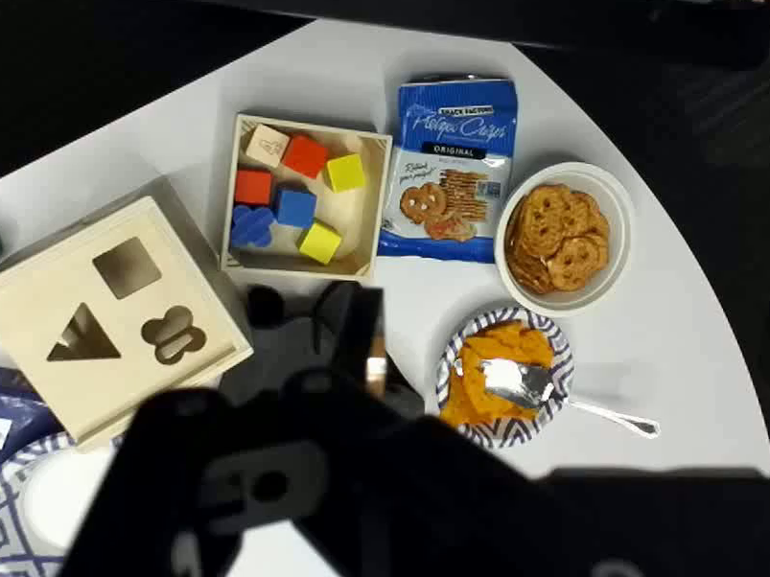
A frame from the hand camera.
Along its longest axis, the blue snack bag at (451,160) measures 173 millimeters.
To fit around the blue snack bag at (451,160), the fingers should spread 119 millimeters.
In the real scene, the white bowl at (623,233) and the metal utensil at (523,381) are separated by 187 millimeters, point to point.
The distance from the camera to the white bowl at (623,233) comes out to 716 millimeters.
